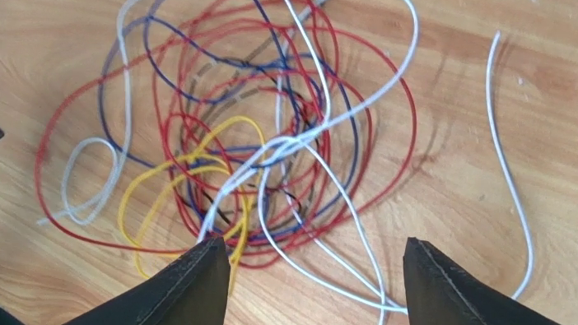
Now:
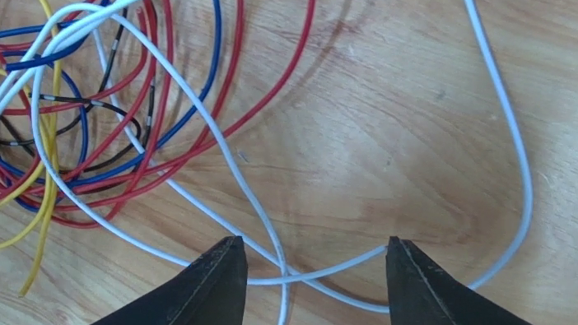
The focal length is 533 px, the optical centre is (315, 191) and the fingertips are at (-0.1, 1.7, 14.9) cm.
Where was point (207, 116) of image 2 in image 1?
[348, 201]
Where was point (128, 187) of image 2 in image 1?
[290, 242]
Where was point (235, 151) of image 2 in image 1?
[360, 223]
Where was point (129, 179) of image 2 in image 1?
[291, 237]
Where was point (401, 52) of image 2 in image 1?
[459, 173]
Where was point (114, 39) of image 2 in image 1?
[293, 156]
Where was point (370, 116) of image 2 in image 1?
[440, 208]
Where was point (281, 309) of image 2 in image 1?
out of view
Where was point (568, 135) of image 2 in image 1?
[554, 223]
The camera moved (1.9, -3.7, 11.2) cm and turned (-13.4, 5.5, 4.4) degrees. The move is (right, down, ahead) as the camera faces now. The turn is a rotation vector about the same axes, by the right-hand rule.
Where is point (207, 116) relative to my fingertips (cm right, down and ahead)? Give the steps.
In image 1: (348, 201)
Lens distortion: small
With the camera's turn undone = (348, 201) rotated by (13.4, -5.5, -4.4) degrees = (293, 74)
Parallax in x = 293 − 207 = 86 px
Pixels from centre = 293 − 315 = -22 px
Depth = (focal length × move right − pixels from centre × move ahead) ÷ parallax = (533 × 1.9 − (-22) × 11.2) ÷ 86 = (1012.7 − (-246.4)) ÷ 86 = 1259.1 ÷ 86 = 14.6 cm
Right of the camera = (x − centre x) × depth ÷ focal length = (207 − 315) × 14.6 ÷ 533 = -3.0 cm
Down from the camera = (y − centre y) × depth ÷ focal length = (116 − 191) × 14.6 ÷ 533 = -2.1 cm
From the fingertips = (right, down, depth) − fingertips = (-3.0, -2.1, 14.6) − (-0.1, 1.7, 14.9) = (-2.9, -3.8, -0.3) cm
Between the fingers? no
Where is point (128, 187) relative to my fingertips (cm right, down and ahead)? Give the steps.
In image 1: (290, 242)
Lens distortion: small
With the camera's turn undone = (290, 242) rotated by (13.4, -5.5, -4.4) degrees = (237, 120)
Parallax in x = 237 − 128 = 109 px
Pixels from centre = 237 − 315 = -78 px
Depth = (focal length × move right − pixels from centre × move ahead) ÷ parallax = (533 × 1.9 − (-78) × 11.2) ÷ 109 = (1012.7 − (-873.6)) ÷ 109 = 1886.3 ÷ 109 = 17.3 cm
Right of the camera = (x − centre x) × depth ÷ focal length = (128 − 315) × 17.3 ÷ 533 = -6.1 cm
Down from the camera = (y − centre y) × depth ÷ focal length = (187 − 191) × 17.3 ÷ 533 = -0.1 cm
From the fingertips = (right, down, depth) − fingertips = (-6.1, -0.1, 17.3) − (-0.1, 1.7, 14.9) = (-6.0, -1.8, 2.4) cm
Between the fingers? no
